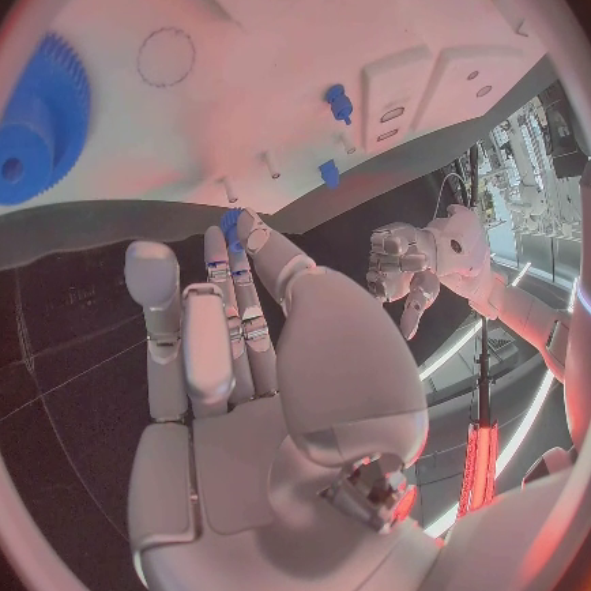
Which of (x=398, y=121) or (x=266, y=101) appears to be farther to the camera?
(x=398, y=121)

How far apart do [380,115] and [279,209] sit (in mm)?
207

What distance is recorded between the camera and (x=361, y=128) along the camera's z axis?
5.68 inches

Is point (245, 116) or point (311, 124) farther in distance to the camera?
point (311, 124)

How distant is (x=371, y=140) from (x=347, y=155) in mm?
40

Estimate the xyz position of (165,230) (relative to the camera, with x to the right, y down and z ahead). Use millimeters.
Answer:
(-145, -57, 168)

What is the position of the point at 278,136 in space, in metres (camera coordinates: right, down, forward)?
(-0.012, -0.097, 0.119)

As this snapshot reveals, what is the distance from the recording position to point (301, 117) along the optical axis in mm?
108

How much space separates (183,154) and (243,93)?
1.95 inches

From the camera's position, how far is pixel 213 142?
9.4 centimetres

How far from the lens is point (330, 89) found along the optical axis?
0.088m

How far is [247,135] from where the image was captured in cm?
10.4

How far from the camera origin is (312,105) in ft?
0.325

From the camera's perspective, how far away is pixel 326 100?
97 millimetres

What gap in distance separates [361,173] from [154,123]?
1.016 feet

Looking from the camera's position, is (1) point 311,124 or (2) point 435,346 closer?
(1) point 311,124

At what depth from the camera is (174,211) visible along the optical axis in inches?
5.75
